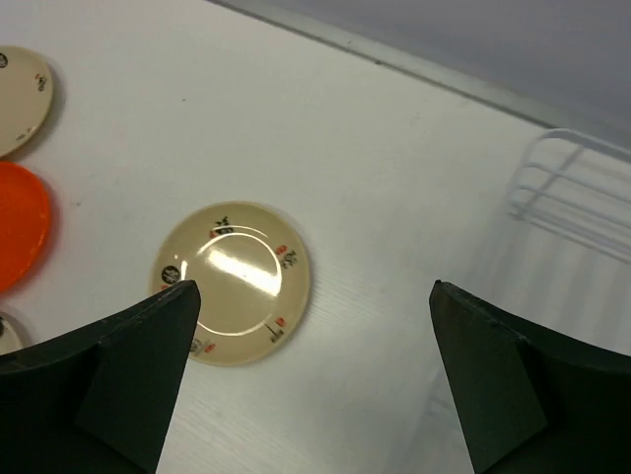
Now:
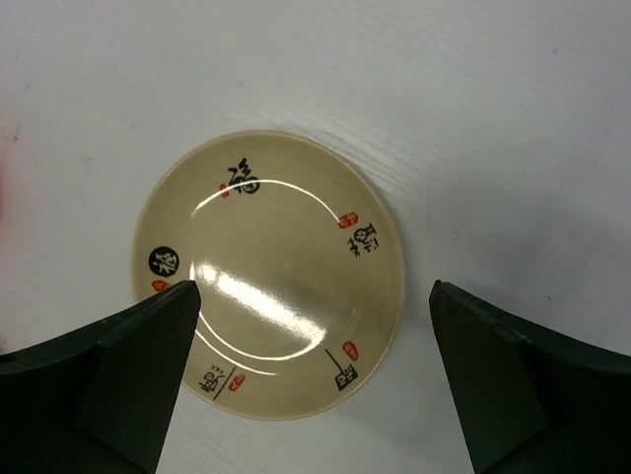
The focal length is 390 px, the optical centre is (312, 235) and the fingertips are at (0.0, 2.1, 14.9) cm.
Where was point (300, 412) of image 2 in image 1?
[248, 360]
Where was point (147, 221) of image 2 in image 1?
[163, 251]
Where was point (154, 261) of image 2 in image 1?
[164, 274]
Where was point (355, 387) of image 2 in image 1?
[281, 340]
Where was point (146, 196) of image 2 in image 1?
[164, 236]
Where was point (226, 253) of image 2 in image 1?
[209, 269]
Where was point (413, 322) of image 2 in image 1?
[315, 306]
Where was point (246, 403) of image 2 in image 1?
[215, 358]
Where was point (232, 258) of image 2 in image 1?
[212, 272]
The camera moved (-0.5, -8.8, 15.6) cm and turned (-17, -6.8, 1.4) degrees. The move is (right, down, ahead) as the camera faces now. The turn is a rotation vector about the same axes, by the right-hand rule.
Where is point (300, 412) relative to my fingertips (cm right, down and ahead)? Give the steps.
In image 1: (248, 360)
Lens distortion: small
Without the rotation = (248, 360) rotated by (17, 6.8, -1.4) degrees = (299, 240)
Shift in y = 240 - 412 = -172 px
Pixels from centre = 240 - 235 = 5 px
Depth = (focal length * move down - pixels from centre * move ahead) / shift = (390 * (-8.8) - 5 * 15.6) / (-172) = (-3432 - 78) / (-172) = -3510 / (-172) = 20.4 cm
Right of the camera = (x - centre x) * depth / focal length = (300 - 312) * 20.4 / 390 = -0.6 cm
Down from the camera = (y - centre y) * depth / focal length = (412 - 235) * 20.4 / 390 = 9.3 cm
From the fingertips = (right, down, depth) - fingertips = (-0.6, 9.3, 20.4) - (0.0, 2.1, 14.9) = (-0.6, 7.2, 5.5) cm
If I closed now, would that point be between the fingertips? no
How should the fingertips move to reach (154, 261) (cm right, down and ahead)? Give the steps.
In image 1: (164, 274)
Lens distortion: small
Without the rotation = (164, 274) rotated by (17, 6.8, -1.4) degrees = (213, 161)
Shift in y = 161 - 261 = -100 px
Pixels from centre = 161 - 235 = -74 px
Depth = (focal length * move down - pixels from centre * move ahead) / shift = (390 * (-8.8) - (-74) * 15.6) / (-100) = (-3432 - (-1154.4)) / (-100) = -2277.6 / (-100) = 22.8 cm
Right of the camera = (x - centre x) * depth / focal length = (154 - 312) * 22.8 / 390 = -9.2 cm
Down from the camera = (y - centre y) * depth / focal length = (261 - 235) * 22.8 / 390 = 1.5 cm
From the fingertips = (right, down, depth) - fingertips = (-9.2, 1.5, 22.8) - (0.0, 2.1, 14.9) = (-9.2, -0.6, 7.9) cm
If I closed now, would that point be between the fingertips? no
